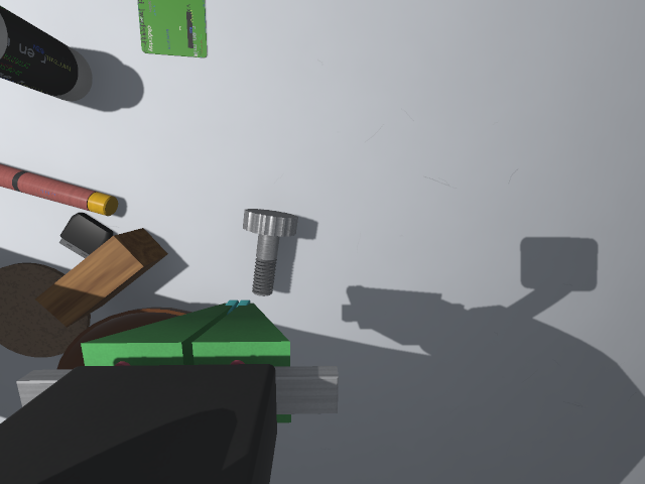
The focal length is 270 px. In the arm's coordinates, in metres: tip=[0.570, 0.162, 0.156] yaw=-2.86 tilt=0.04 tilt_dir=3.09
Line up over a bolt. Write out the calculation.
Bolt: pixel (267, 243)
Going straight down, the gripper lands at: (264, 259)
Offset right in the picture ~ 0.003 m
Offset up in the picture ~ 0.014 m
Picture right, in the arm's axes = (cos(yaw), sin(yaw)) = (cos(-2.86), sin(-2.86)) = (-0.961, -0.278)
Picture up, in the arm's axes = (-sin(yaw), cos(yaw)) = (0.278, -0.961)
Move = offset right * picture right + offset up * picture up = 0.003 * (-0.961, -0.278) + 0.014 * (0.278, -0.961) = (0.001, -0.014) m
Target = tip + move = (0.570, 0.162) + (0.001, -0.014) = (0.571, 0.148) m
Length of the move = sqrt(0.001**2 + (-0.014)**2) = 0.014 m
Lined up before moving (within 0.02 m)? 0.014 < 0.02, so yes
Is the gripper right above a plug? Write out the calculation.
Plug: pixel (84, 234)
Going straight down, the gripper lands at: (264, 259)
Offset right in the picture ~ -0.167 m
Offset up in the picture ~ 0.019 m
Picture right, in the arm's axes = (cos(yaw), sin(yaw)) = (cos(-2.86), sin(-2.86)) = (-0.961, -0.278)
Picture up, in the arm's axes = (-sin(yaw), cos(yaw)) = (0.278, -0.961)
Move = offset right * picture right + offset up * picture up = -0.167 * (-0.961, -0.278) + 0.019 * (0.278, -0.961) = (0.166, 0.028) m
Target = tip + move = (0.570, 0.162) + (0.166, 0.028) = (0.736, 0.190) m
Length of the move = sqrt(0.166**2 + 0.028**2) = 0.168 m
Lined up (within 0.02 m)? 0.168 >= 0.02, so no
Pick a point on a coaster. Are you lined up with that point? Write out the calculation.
Coaster: pixel (28, 317)
Going straight down, the gripper lands at: (264, 259)
Offset right in the picture ~ -0.237 m
Offset up in the picture ~ -0.065 m
Picture right, in the arm's axes = (cos(yaw), sin(yaw)) = (cos(-2.86), sin(-2.86)) = (-0.961, -0.278)
Picture up, in the arm's axes = (-sin(yaw), cos(yaw)) = (0.278, -0.961)
Move = offset right * picture right + offset up * picture up = -0.237 * (-0.961, -0.278) + (-0.065) * (0.278, -0.961) = (0.210, 0.128) m
Target = tip + move = (0.570, 0.162) + (0.210, 0.128) = (0.780, 0.290) m
Length of the move = sqrt(0.210**2 + 0.128**2) = 0.246 m
Lined up (within 0.02 m)? 0.246 >= 0.02, so no
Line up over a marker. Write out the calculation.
Marker: pixel (56, 191)
Going straight down, the gripper lands at: (264, 259)
Offset right in the picture ~ -0.176 m
Offset up in the picture ~ 0.058 m
Picture right, in the arm's axes = (cos(yaw), sin(yaw)) = (cos(-2.86), sin(-2.86)) = (-0.961, -0.278)
Picture up, in the arm's axes = (-sin(yaw), cos(yaw)) = (0.278, -0.961)
Move = offset right * picture right + offset up * picture up = -0.176 * (-0.961, -0.278) + 0.058 * (0.278, -0.961) = (0.185, -0.007) m
Target = tip + move = (0.570, 0.162) + (0.185, -0.007) = (0.755, 0.155) m
Length of the move = sqrt(0.185**2 + (-0.007)**2) = 0.185 m
Lined up before moving (within 0.02 m)? 0.185 >= 0.02, so no
